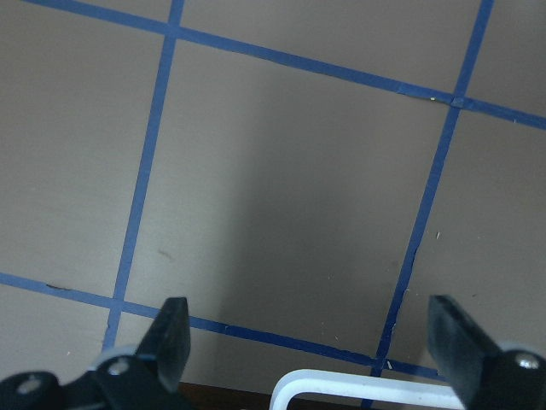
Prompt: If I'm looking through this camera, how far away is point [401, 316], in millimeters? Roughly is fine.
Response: 356 millimetres

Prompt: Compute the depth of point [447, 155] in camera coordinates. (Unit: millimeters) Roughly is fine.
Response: 339 millimetres

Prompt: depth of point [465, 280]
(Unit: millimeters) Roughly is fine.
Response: 352 millimetres

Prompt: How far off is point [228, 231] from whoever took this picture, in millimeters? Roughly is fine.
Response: 345 millimetres

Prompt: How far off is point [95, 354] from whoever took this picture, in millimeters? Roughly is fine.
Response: 358 millimetres

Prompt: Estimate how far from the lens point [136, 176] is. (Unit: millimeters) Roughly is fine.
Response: 339 millimetres

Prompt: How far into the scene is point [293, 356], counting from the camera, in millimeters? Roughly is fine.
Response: 359 millimetres

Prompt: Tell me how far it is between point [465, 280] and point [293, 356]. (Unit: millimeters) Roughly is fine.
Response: 167 millimetres

